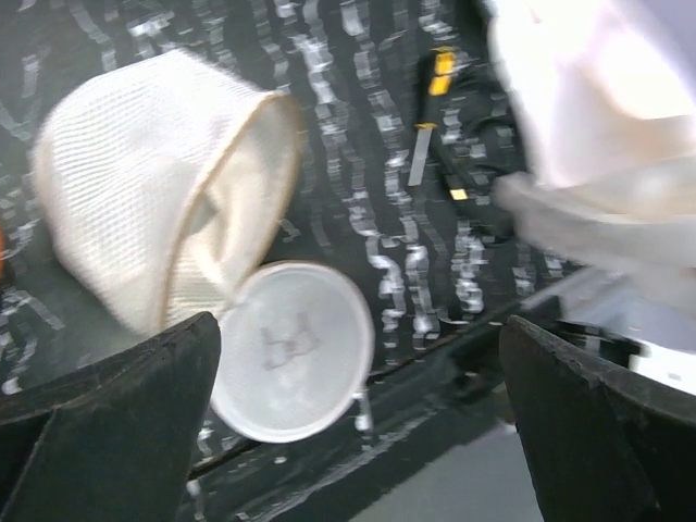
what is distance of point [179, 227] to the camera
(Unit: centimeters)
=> Roughly 27.8 cm from the viewpoint.
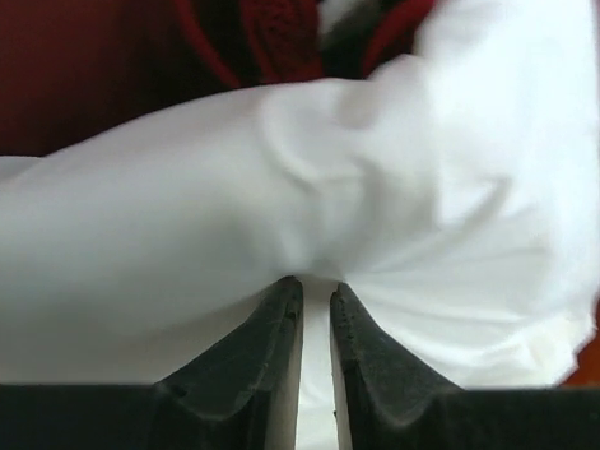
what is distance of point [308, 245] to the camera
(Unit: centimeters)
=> Roughly 13.5 cm from the viewpoint.
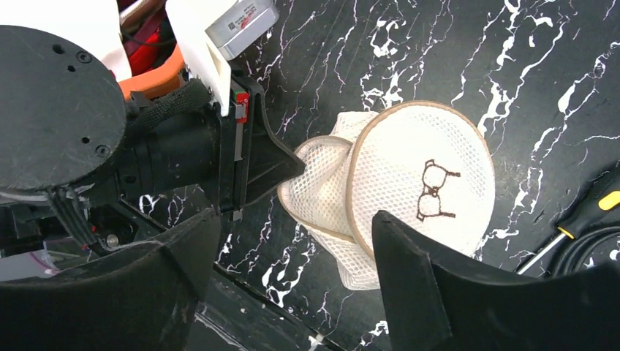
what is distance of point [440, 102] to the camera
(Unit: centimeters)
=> Roughly 32.6 cm from the viewpoint.
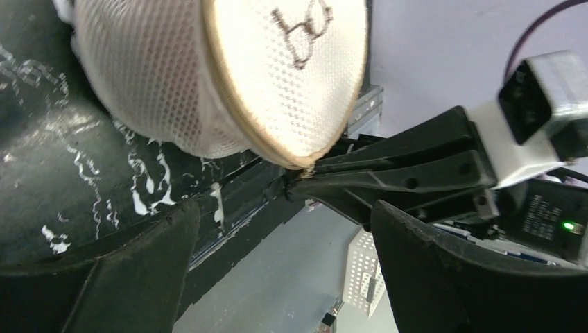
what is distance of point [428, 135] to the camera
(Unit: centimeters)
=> Roughly 20.1 cm from the viewpoint.
